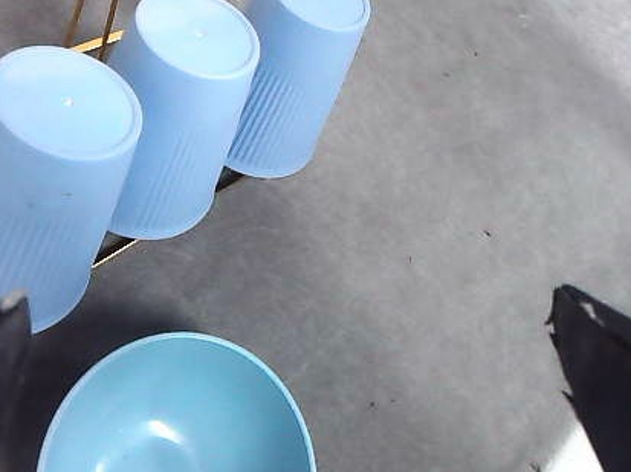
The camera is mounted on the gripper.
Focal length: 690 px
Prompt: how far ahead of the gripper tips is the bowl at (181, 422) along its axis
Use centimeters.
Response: 16.9 centimetres

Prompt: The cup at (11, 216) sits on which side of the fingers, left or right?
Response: left

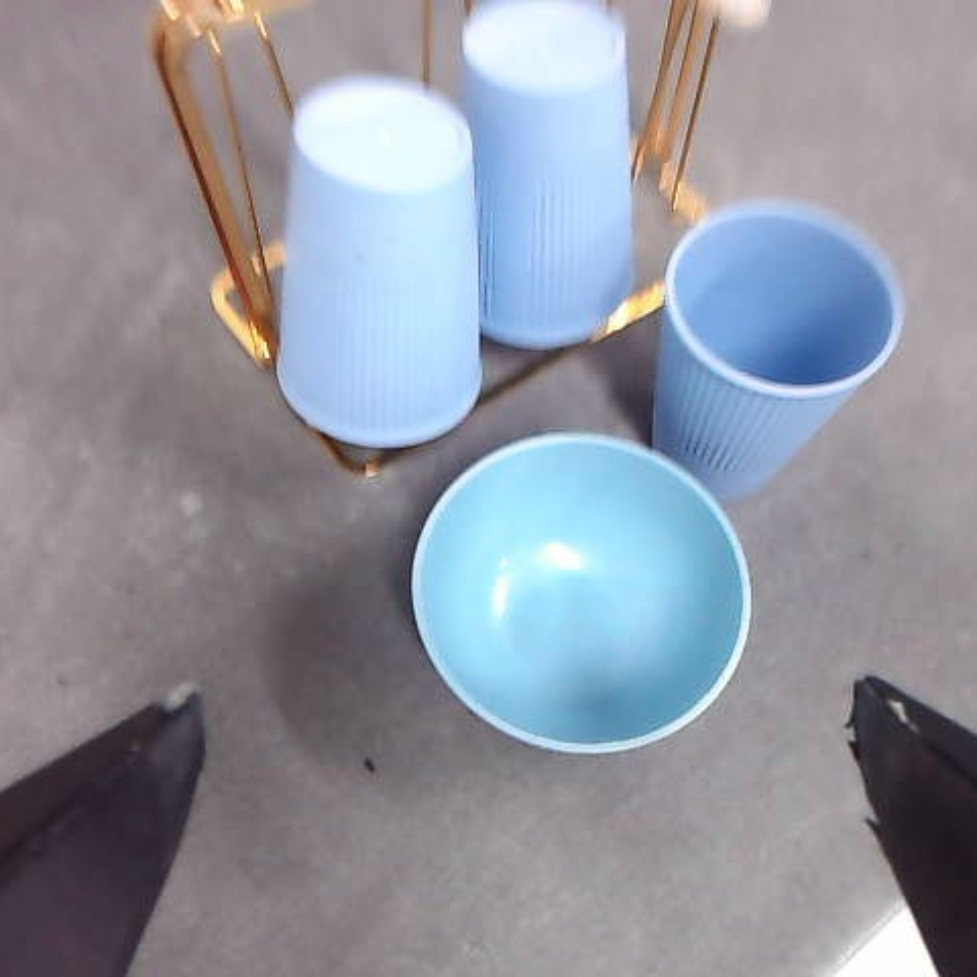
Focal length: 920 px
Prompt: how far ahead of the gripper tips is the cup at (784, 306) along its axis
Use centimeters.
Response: 27.5 centimetres

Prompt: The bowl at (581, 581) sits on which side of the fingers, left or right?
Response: right

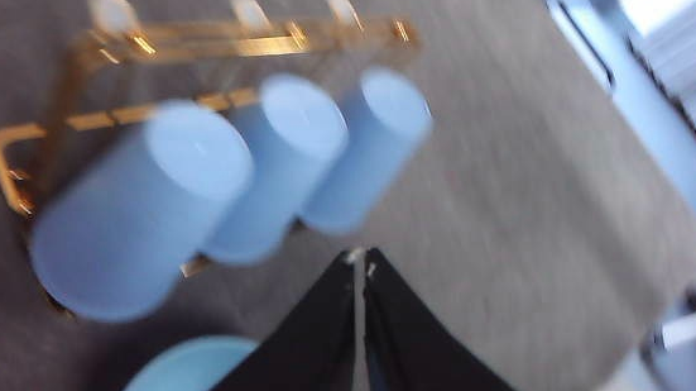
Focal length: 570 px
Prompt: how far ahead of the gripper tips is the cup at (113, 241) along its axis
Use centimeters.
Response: 14.1 centimetres

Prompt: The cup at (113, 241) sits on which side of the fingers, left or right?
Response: left

